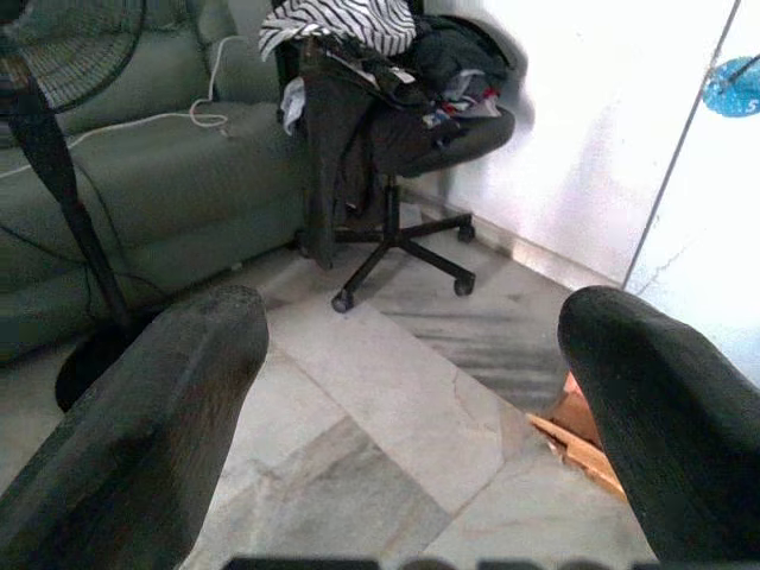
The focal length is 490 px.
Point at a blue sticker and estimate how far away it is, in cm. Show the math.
Pixel: (732, 89)
Opposite edges: (731, 59), (731, 116)
Span in pixels = 116 - 59 = 57 px
Physical span ≈ 6.4 cm
Depth = focal length × physical span / span in pixels = 490 × 6.4 / 57 = 55.0 cm
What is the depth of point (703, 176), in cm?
62.6
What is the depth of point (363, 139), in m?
0.972
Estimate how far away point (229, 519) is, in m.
0.835
